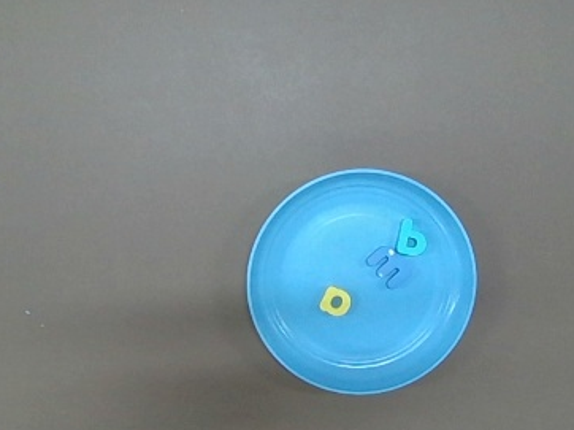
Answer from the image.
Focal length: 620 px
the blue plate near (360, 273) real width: 20 cm.
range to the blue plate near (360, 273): 54 cm.
